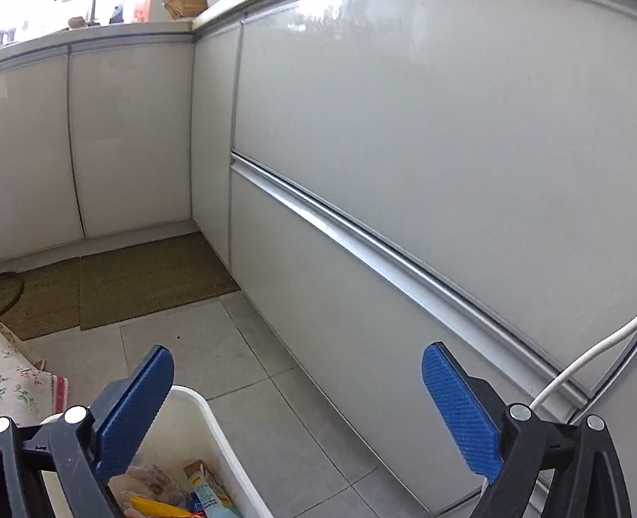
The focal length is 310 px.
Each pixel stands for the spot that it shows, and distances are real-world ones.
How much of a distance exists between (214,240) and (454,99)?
0.775 metres

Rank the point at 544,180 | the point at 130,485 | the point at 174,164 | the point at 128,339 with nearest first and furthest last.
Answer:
1. the point at 544,180
2. the point at 130,485
3. the point at 128,339
4. the point at 174,164

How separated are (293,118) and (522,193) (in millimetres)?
340

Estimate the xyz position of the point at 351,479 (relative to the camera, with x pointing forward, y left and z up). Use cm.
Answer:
(46.1, -6.6, -39.8)

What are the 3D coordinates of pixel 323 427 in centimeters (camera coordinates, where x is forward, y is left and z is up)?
(55.1, -1.4, -33.1)

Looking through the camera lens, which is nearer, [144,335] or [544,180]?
[544,180]

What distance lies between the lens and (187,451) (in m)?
0.336

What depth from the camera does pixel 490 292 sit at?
245 millimetres

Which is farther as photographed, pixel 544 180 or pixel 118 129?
pixel 118 129

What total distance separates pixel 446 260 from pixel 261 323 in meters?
0.601

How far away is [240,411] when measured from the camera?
21.94 inches

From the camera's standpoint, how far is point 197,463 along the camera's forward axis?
357 mm

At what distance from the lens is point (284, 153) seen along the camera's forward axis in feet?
1.547

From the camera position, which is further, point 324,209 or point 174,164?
point 174,164

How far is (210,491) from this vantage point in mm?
319

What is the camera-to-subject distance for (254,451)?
48.4 cm

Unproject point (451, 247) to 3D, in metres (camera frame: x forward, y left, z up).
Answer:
(0.272, -0.124, 0.011)

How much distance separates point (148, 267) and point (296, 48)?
0.804 meters

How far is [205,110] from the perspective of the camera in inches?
29.48

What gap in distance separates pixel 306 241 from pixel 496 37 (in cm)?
37.3

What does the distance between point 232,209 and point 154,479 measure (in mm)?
584

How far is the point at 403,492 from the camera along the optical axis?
0.439 metres

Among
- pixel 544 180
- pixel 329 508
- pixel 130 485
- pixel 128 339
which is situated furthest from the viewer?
pixel 128 339
